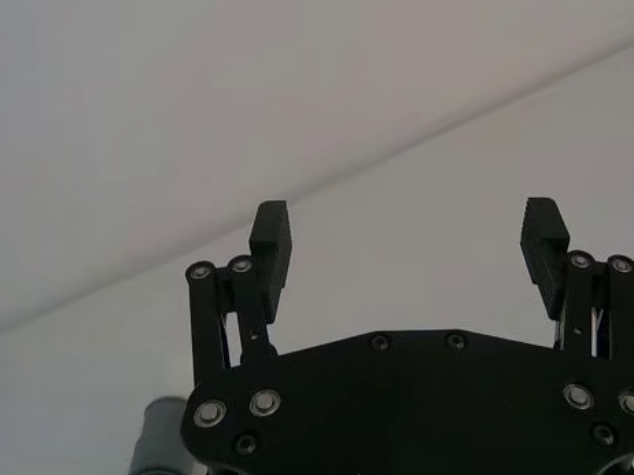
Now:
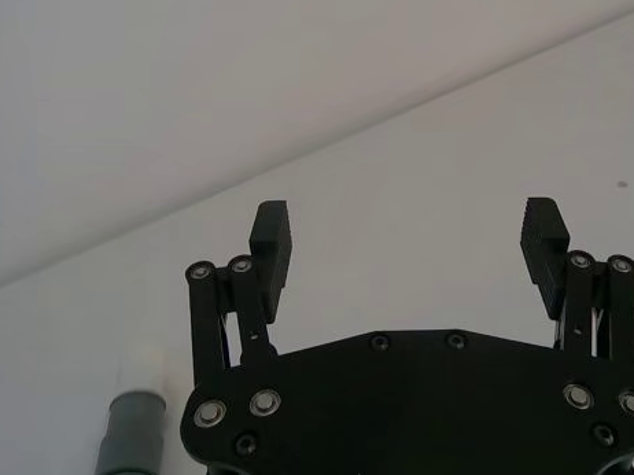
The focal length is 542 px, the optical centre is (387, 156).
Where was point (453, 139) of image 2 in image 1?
[475, 160]
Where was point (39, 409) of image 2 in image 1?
[81, 418]
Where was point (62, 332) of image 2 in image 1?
[105, 348]
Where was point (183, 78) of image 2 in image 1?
[217, 109]
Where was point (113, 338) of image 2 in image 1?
[150, 353]
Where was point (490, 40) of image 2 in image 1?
[510, 67]
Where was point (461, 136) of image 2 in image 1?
[483, 157]
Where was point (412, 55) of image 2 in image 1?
[433, 83]
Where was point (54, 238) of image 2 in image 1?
[100, 261]
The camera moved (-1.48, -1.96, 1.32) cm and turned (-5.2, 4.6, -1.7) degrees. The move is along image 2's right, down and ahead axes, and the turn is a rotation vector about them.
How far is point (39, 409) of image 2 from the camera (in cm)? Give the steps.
In image 1: (81, 418)
Lens distortion: small
Without the rotation = (81, 418) rotated by (5.2, -4.6, 1.7) degrees = (27, 361)
Shift in y = 361 - 409 = -48 px
Pixels from centre = 361 - 156 = 205 px
Depth = (focal length * move down - pixels from centre * move ahead) / shift = (542 * (-1.96) - 205 * 1.32) / (-48) = (-1062.32 - 270.6) / (-48) = -1332.92 / (-48) = 27.8 cm
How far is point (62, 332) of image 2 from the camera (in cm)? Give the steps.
In image 1: (105, 348)
Lens distortion: small
Without the rotation = (105, 348) rotated by (5.2, -4.6, 1.7) degrees = (51, 293)
Shift in y = 293 - 332 = -39 px
Pixels from centre = 293 - 156 = 137 px
Depth = (focal length * move down - pixels from centre * move ahead) / shift = (542 * (-1.96) - 137 * 1.32) / (-39) = (-1062.32 - 180.84) / (-39) = -1243.16 / (-39) = 31.9 cm
